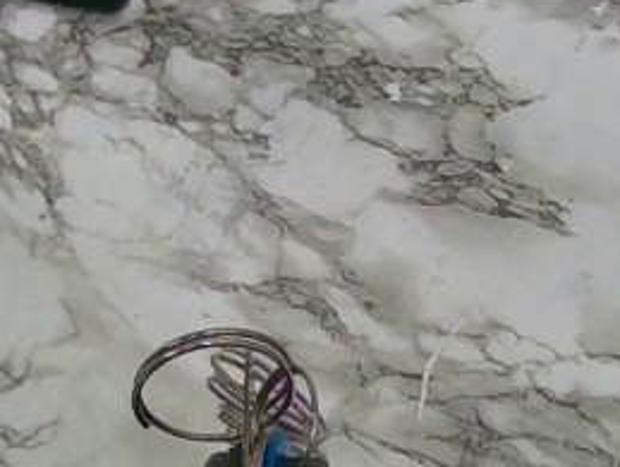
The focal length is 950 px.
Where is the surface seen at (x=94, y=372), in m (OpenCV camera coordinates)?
(-0.084, 0.054, 0.364)

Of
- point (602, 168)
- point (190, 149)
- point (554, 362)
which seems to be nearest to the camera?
point (554, 362)

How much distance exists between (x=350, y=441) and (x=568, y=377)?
0.080 meters

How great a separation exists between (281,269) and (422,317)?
0.191 ft

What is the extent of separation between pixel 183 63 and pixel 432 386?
6.98 inches

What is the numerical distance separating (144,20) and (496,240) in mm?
185

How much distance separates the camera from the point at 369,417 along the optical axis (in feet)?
1.100

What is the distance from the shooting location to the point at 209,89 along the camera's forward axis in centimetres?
40.5

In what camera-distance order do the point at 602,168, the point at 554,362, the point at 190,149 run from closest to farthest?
the point at 554,362
the point at 602,168
the point at 190,149

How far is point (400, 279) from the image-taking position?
35.4cm

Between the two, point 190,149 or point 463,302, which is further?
point 190,149

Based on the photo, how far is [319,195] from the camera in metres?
0.375

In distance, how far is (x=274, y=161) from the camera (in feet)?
1.263

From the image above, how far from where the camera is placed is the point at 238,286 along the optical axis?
0.367 meters

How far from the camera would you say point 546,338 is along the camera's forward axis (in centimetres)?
33.4

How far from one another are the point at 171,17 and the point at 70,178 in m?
0.083

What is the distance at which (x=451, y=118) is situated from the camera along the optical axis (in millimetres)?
377

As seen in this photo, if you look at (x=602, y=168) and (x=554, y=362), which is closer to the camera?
(x=554, y=362)

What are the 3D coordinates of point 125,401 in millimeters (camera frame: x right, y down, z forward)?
(-71, 64, 357)

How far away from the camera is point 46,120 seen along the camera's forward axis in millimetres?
416

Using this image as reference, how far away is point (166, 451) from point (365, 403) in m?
0.077

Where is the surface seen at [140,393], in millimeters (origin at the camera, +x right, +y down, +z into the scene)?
(-65, 61, 356)
